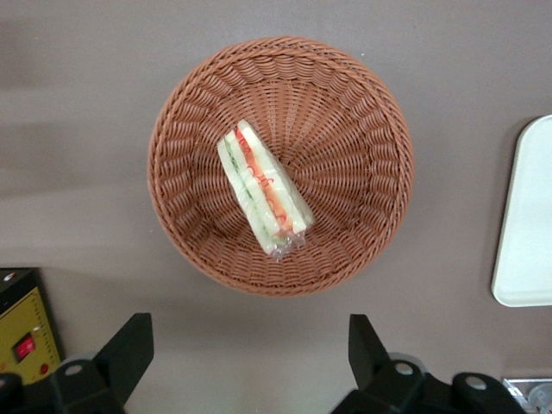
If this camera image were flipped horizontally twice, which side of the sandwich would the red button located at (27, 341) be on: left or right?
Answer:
left
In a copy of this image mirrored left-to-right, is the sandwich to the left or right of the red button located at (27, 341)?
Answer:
left
